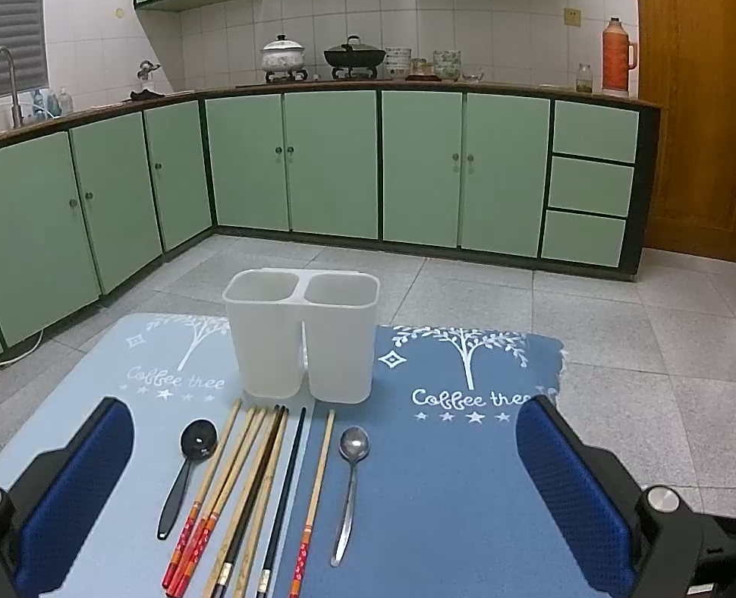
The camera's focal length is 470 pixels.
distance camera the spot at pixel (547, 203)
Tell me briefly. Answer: About 1.84 m from the camera.
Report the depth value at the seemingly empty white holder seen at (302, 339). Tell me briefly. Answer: The camera is 0.47 m from the seemingly empty white holder seen at (302, 339).
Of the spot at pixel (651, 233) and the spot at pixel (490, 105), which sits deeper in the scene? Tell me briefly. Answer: Looks like the spot at pixel (651, 233).
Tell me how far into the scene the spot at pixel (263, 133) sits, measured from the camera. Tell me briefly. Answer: 2.10 m from the camera.
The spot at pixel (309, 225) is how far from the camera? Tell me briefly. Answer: Around 2.26 m.
